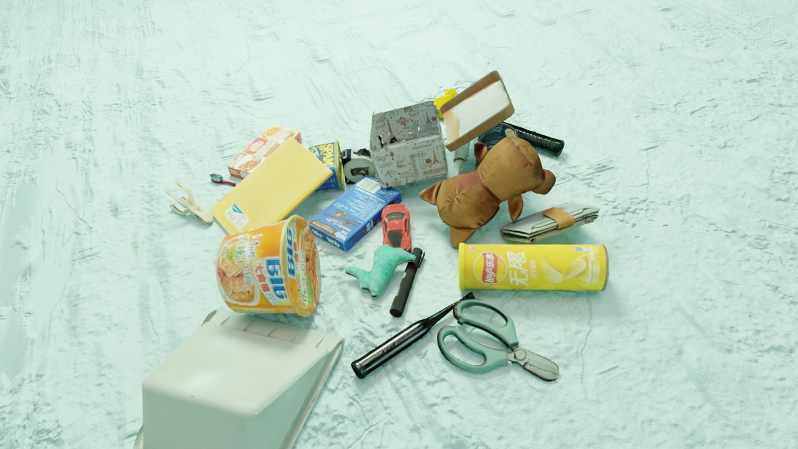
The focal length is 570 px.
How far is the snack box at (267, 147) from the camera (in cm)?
115.6
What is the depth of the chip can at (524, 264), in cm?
85.1
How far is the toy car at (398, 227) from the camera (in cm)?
95.7
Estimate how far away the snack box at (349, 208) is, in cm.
100.5
